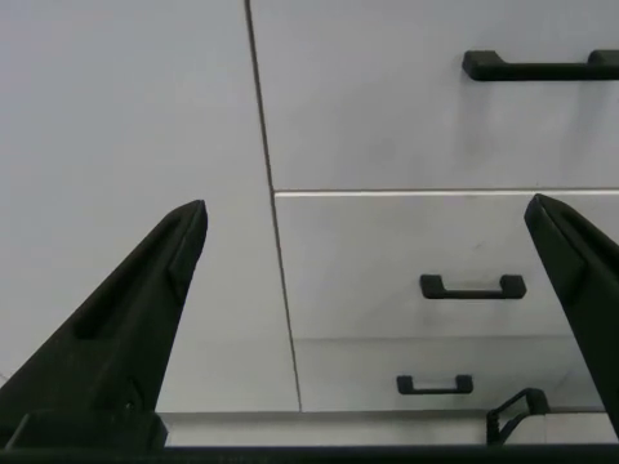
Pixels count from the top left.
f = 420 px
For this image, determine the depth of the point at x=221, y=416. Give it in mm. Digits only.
703
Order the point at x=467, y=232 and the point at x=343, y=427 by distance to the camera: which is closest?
point at x=467, y=232
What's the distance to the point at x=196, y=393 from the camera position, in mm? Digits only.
607
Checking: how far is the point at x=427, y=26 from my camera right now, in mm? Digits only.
263
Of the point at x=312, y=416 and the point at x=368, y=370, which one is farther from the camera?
point at x=312, y=416
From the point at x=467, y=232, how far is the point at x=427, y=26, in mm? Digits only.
189
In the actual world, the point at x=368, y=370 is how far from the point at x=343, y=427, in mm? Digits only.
185
